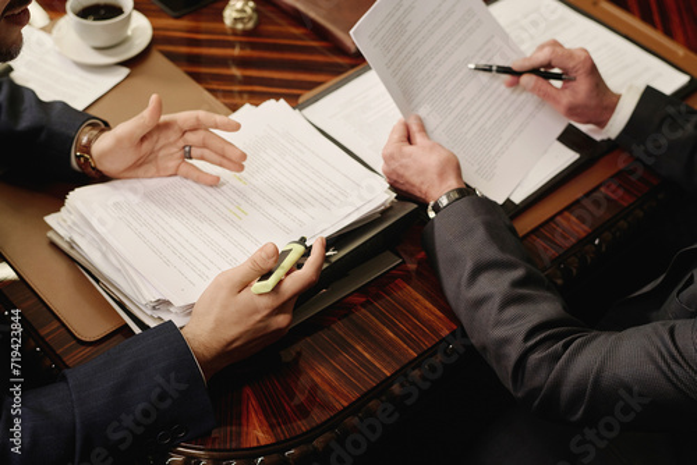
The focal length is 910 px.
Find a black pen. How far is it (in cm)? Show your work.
Pixel: (520, 73)
Edge pixels: (467, 66), (575, 78)
Span in pixels = sqrt((575 - 467)^2 + (78 - 66)^2) = 109 px
Actual span ≈ 13.0 cm
Depth = focal length * actual span / span in pixels = 910 * 13.0 / 109 = 108.5 cm
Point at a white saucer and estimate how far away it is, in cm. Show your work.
Pixel: (103, 54)
Edge pixels: (56, 46), (151, 38)
Span in pixels = sqrt((151 - 56)^2 + (46 - 38)^2) = 95 px
Actual span ≈ 12.2 cm
Depth = focal length * actual span / span in pixels = 910 * 12.2 / 95 = 116.9 cm
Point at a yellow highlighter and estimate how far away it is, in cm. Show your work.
Pixel: (280, 266)
Edge pixels: (257, 293), (305, 238)
Span in pixels = sqrt((305 - 257)^2 + (293 - 238)^2) = 73 px
Actual span ≈ 7.4 cm
Depth = focal length * actual span / span in pixels = 910 * 7.4 / 73 = 92.2 cm
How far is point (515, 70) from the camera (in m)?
1.106
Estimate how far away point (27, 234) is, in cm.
100.2
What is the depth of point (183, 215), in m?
0.984
